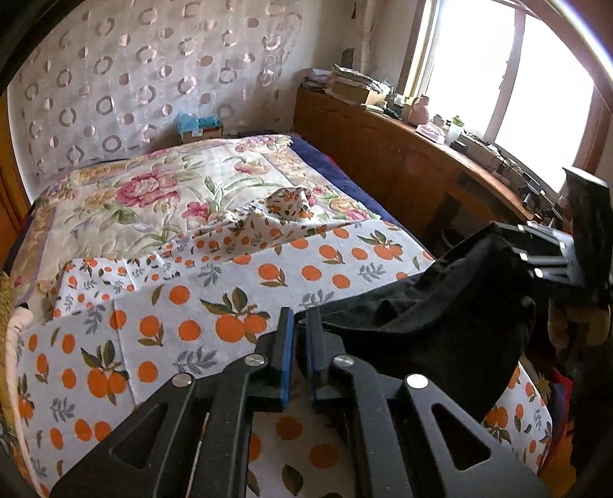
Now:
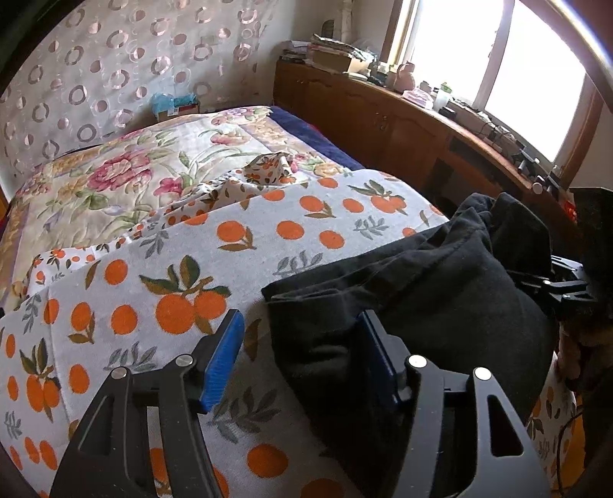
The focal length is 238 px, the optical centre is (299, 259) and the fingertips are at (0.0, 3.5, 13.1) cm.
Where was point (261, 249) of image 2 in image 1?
[290, 286]
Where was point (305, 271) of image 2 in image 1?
[322, 304]
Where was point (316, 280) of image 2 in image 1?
[329, 311]
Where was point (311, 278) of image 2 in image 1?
[325, 310]
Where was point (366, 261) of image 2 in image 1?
[364, 299]
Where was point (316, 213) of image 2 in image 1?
[331, 260]
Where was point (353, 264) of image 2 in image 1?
[355, 301]
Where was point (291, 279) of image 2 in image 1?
[311, 310]
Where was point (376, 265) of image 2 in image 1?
[371, 303]
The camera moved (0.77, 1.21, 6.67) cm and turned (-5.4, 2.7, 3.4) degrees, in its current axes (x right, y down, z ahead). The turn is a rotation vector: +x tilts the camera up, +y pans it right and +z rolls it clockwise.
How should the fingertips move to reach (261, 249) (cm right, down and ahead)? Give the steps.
Match in image 1: (290, 286)
Lens distortion: small
Corrected for the turn = (290, 286) rotated by (5.4, -2.7, -3.4) degrees = (280, 264)
Shift in x = 280 - 261 = 19 px
Pixels from centre = 280 - 299 = -19 px
Depth = (focal length * move right - pixels from centre * move ahead) / shift = (238 * 0.77 - (-19) * 6.67) / 19 = (183.26 - (-126.73)) / 19 = 309.99 / 19 = 16.3 cm
Right of the camera = (x - centre x) * depth / focal length = (261 - 299) * 16.3 / 238 = -2.6 cm
Down from the camera = (y - centre y) * depth / focal length = (249 - 259) * 16.3 / 238 = -0.7 cm
From the fingertips = (right, down, depth) - fingertips = (-2.6, -0.7, 16.3) - (0.0, 3.5, 13.1) = (-2.6, -4.2, 3.2) cm
Between the fingers? no
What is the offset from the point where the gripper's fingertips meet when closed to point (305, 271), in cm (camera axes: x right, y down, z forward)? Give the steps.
Match in image 1: (322, 304)
Lens distortion: small
Corrected for the turn = (322, 304) rotated by (5.4, -2.7, -3.4) degrees = (312, 280)
Shift in y = 280 - 271 = 9 px, too small to triangulate
Depth by eye ≈ 14.3 cm
Right of the camera = (x - centre x) * depth / focal length = (305 - 299) * 14.3 / 238 = 0.4 cm
Down from the camera = (y - centre y) * depth / focal length = (271 - 259) * 14.3 / 238 = 0.7 cm
From the fingertips = (right, down, depth) - fingertips = (0.4, 0.7, 14.3) - (0.0, 3.5, 13.1) = (0.4, -2.8, 1.2) cm
Between the fingers? no
